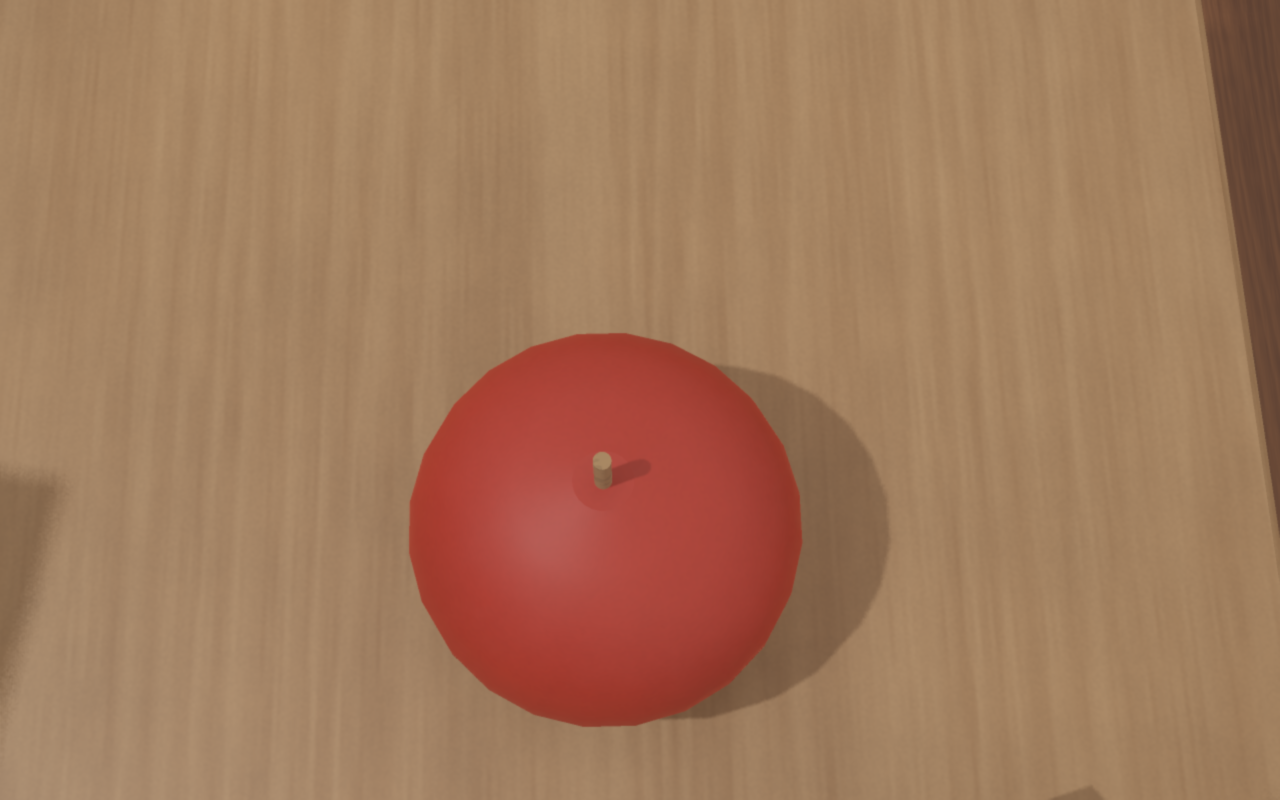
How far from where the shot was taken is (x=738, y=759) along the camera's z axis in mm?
283

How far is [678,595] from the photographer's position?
0.784 ft

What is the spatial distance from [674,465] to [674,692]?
1.35 inches

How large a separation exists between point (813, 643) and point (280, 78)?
14.4cm

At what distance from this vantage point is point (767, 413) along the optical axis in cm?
30.1

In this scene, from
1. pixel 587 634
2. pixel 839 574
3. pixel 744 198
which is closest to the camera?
pixel 587 634

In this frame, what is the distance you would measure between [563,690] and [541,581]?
1.8cm

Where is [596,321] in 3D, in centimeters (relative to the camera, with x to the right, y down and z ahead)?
(-0.8, -1.4, 30.6)

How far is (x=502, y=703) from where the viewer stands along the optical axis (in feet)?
0.936

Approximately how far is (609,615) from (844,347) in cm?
8.8

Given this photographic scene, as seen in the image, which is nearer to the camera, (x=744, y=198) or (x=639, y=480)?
(x=639, y=480)

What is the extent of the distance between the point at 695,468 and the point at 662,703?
0.036m

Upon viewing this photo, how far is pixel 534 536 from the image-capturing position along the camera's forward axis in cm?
23.8

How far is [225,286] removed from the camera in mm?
308

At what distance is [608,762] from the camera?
0.282 m

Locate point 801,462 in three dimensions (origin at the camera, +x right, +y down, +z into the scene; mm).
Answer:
(28, 11, 298)

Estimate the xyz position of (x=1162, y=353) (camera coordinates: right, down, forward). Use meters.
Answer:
(0.094, -0.008, 0.305)

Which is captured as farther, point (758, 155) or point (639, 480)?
point (758, 155)

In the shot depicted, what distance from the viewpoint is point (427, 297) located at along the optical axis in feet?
1.009

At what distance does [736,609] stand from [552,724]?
0.054 metres

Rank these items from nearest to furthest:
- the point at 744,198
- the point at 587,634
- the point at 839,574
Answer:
the point at 587,634
the point at 839,574
the point at 744,198

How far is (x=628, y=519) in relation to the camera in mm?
238

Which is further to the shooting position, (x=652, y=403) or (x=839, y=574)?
(x=839, y=574)
